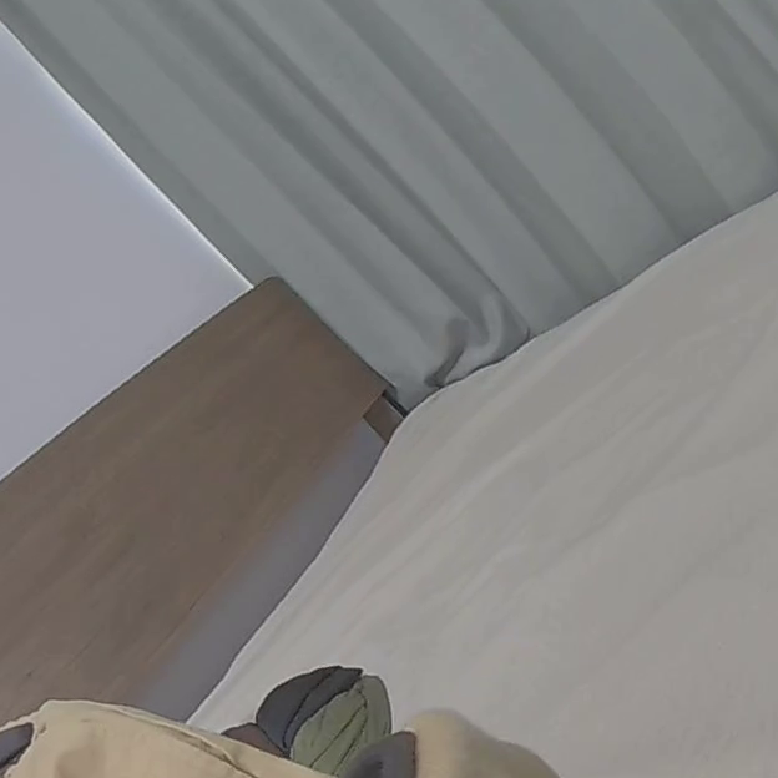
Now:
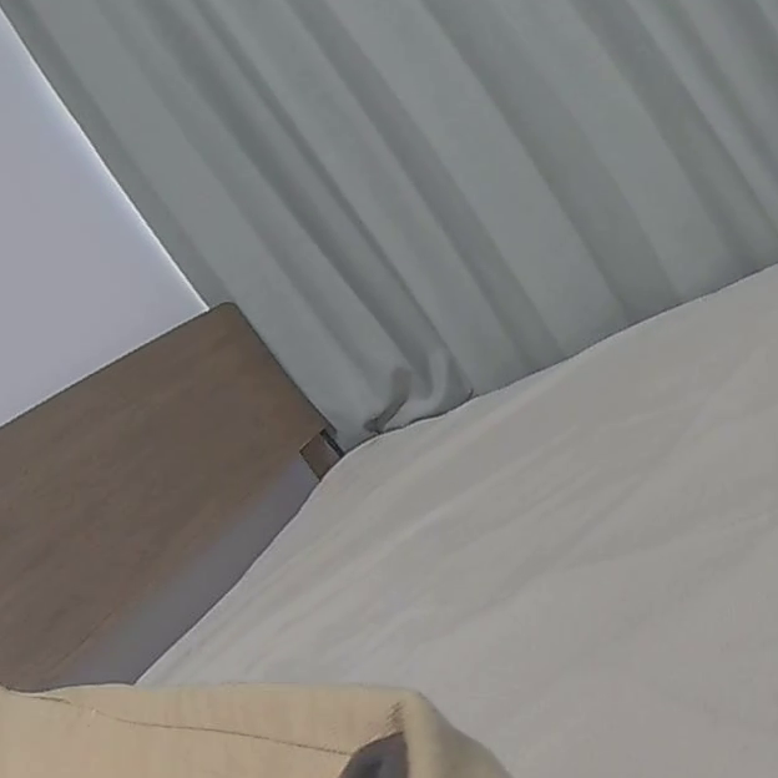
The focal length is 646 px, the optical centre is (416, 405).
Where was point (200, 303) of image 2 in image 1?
[244, 282]
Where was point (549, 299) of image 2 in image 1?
[597, 229]
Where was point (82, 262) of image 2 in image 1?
[123, 257]
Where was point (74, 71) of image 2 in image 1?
[85, 71]
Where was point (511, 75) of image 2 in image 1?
[529, 6]
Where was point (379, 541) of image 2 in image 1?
[461, 489]
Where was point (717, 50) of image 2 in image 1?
out of view
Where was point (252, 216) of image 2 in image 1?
[285, 187]
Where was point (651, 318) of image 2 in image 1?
[703, 234]
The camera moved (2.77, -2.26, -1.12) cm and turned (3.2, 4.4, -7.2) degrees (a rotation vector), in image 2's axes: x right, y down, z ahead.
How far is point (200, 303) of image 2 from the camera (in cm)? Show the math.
Same point in image 1: (244, 282)
Lens distortion: too large to triangulate
Estimated depth ~ 154.0 cm
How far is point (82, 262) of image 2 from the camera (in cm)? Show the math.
Same point in image 1: (123, 257)
Lens distortion: too large to triangulate
Estimated depth ~ 135.3 cm
